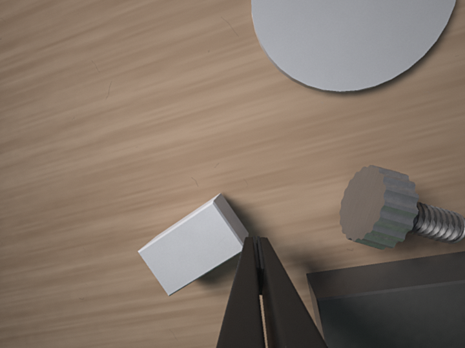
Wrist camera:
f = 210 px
i need the depth for pixel (100, 69)
Report lengths in metres. Roughly is fine.
0.13 m

I'm trying to figure out how much farther back pixel (10, 259) is than the block located at (195, 245). Any idea (metres)? Roughly is fine.
0.04 m

Is the bolt located at (392, 211) nearer the camera than pixel (264, 152), or is it the reverse?
the bolt located at (392, 211)

camera to pixel (385, 123) distance pls
Report lengths in metres. Roughly is fine.
0.12 m

Depth comparison between pixel (402, 302) and pixel (69, 149): which is farther?
pixel (69, 149)

Kindly provide the distance between the bolt located at (392, 211) and the block located at (195, 245). Report lengths in metres. Roughly is fine.
0.09 m

Quick sanity check: pixel (303, 206) more than 0.07 m out from the camera? Write 1 for yes and 0 for no.
1

Tell me how far it is between pixel (385, 123) and pixel (69, 149). Report lengths in metres. Roughly is fine.
0.20 m

